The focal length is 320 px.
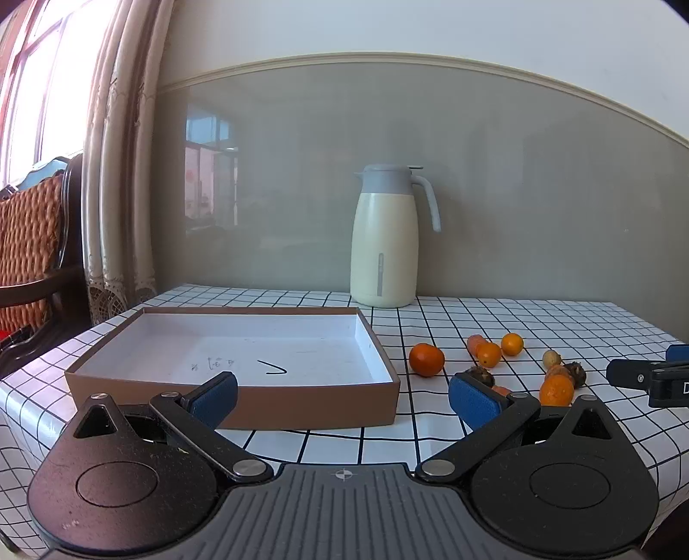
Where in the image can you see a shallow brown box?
(287, 407)

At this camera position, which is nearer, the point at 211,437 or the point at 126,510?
the point at 126,510

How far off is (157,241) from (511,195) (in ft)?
2.979

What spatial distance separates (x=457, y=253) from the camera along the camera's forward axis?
0.697m

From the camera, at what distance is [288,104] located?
25.62 inches

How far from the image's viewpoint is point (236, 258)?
75.3 centimetres

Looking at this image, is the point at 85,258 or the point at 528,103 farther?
the point at 85,258

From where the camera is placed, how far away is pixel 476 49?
56.6 cm

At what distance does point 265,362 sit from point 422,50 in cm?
75.4

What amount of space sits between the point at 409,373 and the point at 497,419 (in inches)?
12.05

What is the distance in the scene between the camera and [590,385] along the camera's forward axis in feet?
1.034

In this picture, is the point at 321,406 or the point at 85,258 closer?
the point at 321,406

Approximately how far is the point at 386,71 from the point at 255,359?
671 mm

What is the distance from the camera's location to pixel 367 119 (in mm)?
644

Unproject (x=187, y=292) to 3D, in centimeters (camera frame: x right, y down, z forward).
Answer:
(-36.7, -1.2, 69.4)

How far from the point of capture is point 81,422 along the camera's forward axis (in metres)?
0.063

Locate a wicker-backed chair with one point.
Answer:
(30, 241)

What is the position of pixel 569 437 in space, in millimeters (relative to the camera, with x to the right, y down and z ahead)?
(58, 36, 62)

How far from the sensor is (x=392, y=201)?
1.887ft
